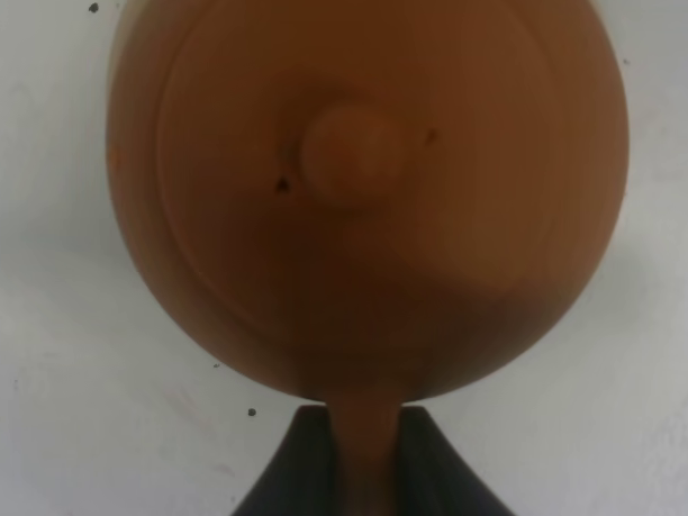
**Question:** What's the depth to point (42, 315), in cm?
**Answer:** Approximately 19.5cm.

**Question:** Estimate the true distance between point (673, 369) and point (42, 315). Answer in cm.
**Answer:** Approximately 17.1cm.

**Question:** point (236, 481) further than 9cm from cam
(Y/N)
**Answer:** Y.

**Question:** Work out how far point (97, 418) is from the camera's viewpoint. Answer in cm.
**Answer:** Approximately 20.2cm.

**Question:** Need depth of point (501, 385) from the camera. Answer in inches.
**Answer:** Approximately 7.2in.

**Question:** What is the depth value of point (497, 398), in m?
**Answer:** Approximately 0.184m.

